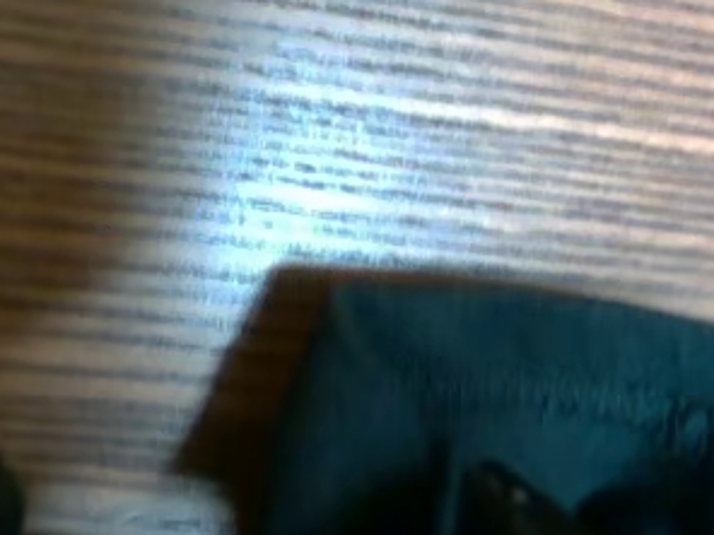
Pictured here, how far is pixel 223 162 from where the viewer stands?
0.102 m

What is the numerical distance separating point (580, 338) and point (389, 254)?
0.028 m

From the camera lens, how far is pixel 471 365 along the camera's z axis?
0.350ft

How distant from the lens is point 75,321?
0.323 feet

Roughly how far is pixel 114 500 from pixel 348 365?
0.036 m

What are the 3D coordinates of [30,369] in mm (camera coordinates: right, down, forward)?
(-42, 13, 98)

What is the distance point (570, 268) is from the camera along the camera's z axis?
11.8cm

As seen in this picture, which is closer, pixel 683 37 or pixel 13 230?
pixel 13 230

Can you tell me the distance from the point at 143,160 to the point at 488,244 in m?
0.049

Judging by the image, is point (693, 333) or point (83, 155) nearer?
point (83, 155)

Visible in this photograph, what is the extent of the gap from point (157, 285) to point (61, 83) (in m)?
0.029

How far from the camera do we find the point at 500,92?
0.112 meters

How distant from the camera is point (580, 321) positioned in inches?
4.40

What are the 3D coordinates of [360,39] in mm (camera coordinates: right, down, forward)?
(0, -31, 105)

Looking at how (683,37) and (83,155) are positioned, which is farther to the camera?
(683,37)

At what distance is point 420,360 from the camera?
0.105m

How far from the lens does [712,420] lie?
11.5 centimetres

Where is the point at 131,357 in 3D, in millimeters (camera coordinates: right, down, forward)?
(-30, 12, 101)

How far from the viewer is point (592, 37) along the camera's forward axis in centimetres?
11.5

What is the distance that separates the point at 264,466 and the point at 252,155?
0.042 meters

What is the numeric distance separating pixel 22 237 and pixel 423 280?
2.14 inches
